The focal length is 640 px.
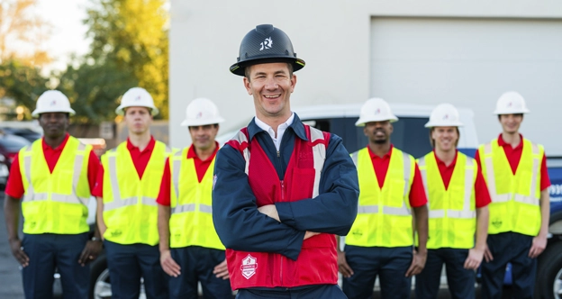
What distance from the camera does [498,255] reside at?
18.7 ft

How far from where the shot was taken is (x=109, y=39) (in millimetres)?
40562

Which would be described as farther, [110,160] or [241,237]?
[110,160]

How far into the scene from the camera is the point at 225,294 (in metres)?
5.11

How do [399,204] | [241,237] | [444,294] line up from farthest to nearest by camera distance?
1. [444,294]
2. [399,204]
3. [241,237]

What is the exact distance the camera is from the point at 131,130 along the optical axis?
5.58 m

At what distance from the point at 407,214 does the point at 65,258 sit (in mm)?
2821

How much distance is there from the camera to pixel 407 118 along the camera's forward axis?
21.1 ft

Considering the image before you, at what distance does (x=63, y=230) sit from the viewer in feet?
17.4

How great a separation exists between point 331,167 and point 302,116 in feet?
10.7

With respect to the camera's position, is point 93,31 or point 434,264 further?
point 93,31

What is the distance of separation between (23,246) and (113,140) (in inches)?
1045

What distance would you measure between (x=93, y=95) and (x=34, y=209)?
2832cm

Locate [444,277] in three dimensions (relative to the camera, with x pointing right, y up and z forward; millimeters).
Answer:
(1650, -1296, 6484)

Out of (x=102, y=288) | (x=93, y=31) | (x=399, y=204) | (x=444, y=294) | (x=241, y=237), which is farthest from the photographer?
(x=93, y=31)

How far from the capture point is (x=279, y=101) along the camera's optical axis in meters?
3.08

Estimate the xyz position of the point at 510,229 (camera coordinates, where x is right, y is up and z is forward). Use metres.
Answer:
(2.02, -0.70, 5.66)

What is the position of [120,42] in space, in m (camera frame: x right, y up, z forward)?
(-10.32, 6.85, 41.22)

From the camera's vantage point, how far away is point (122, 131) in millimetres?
20578

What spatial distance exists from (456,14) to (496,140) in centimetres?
505

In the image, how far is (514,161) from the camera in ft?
18.9

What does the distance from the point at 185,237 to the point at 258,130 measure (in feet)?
7.52
